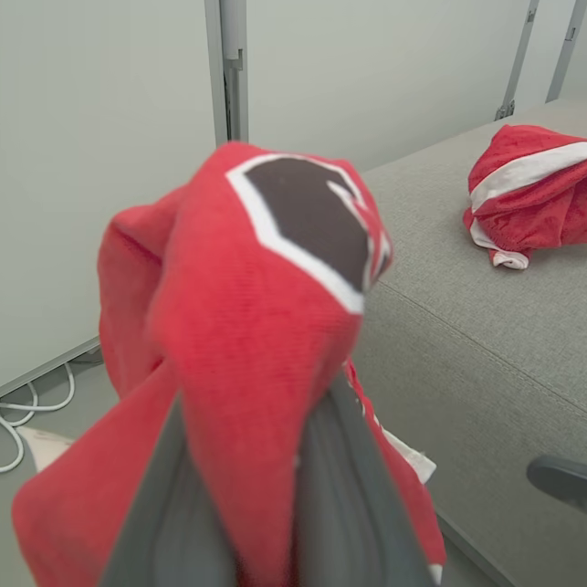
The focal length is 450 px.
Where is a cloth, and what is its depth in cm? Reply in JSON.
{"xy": [545, 191], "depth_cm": 42.4}
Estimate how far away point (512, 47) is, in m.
1.328
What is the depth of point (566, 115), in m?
0.848
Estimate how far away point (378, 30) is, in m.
0.926
